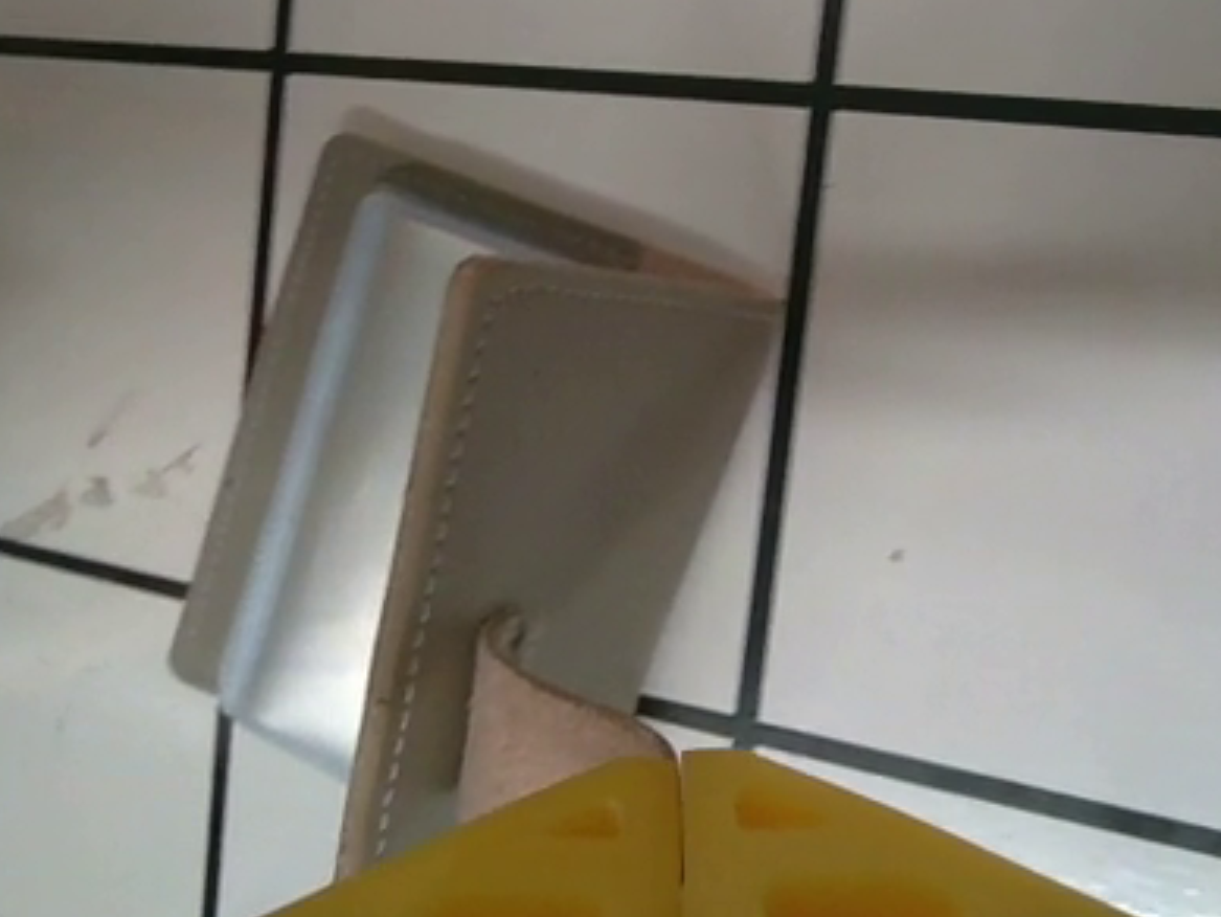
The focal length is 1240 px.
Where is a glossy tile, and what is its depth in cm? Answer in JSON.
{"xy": [1162, 425], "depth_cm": 17.4}
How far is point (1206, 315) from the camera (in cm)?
17.1
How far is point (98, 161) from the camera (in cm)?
23.7
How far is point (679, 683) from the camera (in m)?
0.200
